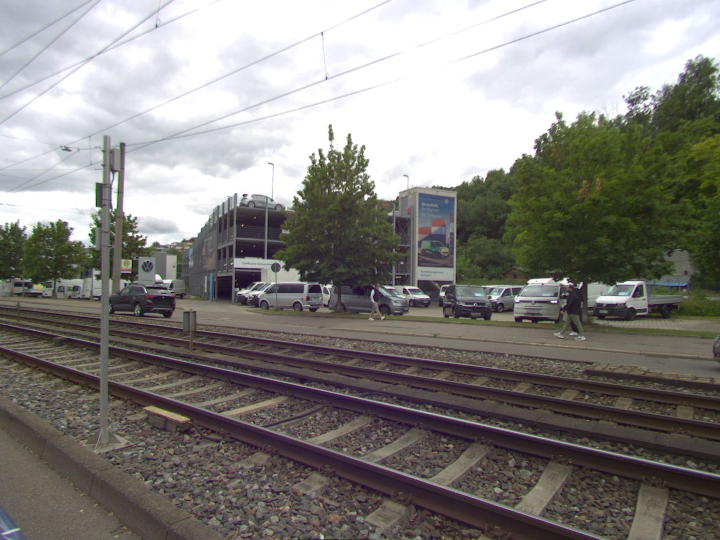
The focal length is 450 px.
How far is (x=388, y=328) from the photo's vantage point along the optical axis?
18.4m

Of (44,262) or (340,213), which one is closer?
(340,213)

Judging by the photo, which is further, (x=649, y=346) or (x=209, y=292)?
(x=209, y=292)

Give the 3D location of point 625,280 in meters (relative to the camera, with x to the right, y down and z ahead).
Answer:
(9.15, 0.33, 16.22)

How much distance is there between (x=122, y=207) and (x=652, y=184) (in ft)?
98.7

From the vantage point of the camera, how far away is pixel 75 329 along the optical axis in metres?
13.8

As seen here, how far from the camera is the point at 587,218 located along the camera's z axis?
17029 millimetres

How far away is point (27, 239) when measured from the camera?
5085 centimetres

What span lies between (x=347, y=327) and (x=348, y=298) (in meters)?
9.13

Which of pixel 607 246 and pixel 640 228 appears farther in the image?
pixel 640 228

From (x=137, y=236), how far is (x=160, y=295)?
1907 centimetres

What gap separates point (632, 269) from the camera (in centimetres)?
1600

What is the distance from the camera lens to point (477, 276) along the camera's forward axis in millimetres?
54649

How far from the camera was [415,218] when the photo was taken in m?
44.7

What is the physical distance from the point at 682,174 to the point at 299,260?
16478mm

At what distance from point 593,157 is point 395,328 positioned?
31.4ft

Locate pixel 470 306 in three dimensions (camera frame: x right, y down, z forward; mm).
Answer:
(5628, 1799, 23360)

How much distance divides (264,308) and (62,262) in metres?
27.4

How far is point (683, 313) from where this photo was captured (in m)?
31.3

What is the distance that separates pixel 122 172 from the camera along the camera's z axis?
99.0ft

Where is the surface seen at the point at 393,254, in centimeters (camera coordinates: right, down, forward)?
(174, -78, 2394)

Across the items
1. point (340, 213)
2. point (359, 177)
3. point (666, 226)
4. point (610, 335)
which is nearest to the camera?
point (610, 335)

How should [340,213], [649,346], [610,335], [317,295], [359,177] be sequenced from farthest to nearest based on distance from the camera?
[317,295], [359,177], [340,213], [610,335], [649,346]
